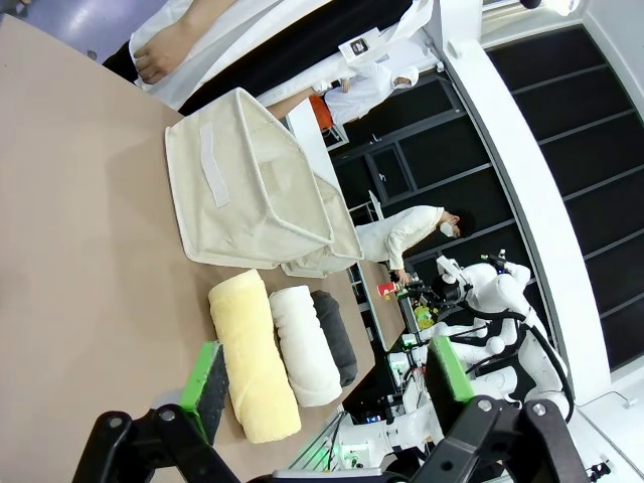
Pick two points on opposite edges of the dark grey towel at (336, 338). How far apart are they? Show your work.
Real size ≈ 20.4 cm
Edges: (321, 291), (351, 382)
Size in the image = √((351 − 321)² + (382 − 291)²) = 96 px
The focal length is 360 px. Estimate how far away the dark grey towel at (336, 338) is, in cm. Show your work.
Distance from the camera = focal length × real size ÷ size in the image = 360 × 20.4 ÷ 96 = 76.5 cm
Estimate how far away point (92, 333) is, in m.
0.282
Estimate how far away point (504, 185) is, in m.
4.215
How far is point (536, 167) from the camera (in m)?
3.908
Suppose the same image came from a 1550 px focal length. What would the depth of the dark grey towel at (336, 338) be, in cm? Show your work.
Distance from the camera = focal length × real size ÷ size in the image = 1550 × 20.4 ÷ 96 = 329.4 cm
